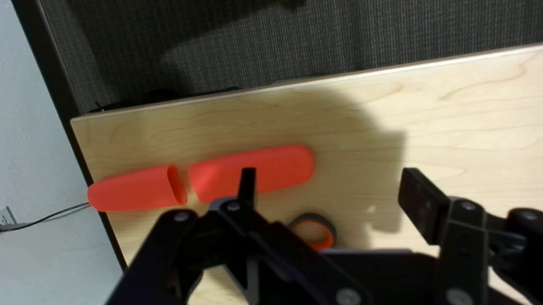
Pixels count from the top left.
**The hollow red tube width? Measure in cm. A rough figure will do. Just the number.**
4

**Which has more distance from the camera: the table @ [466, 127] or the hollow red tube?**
hollow red tube

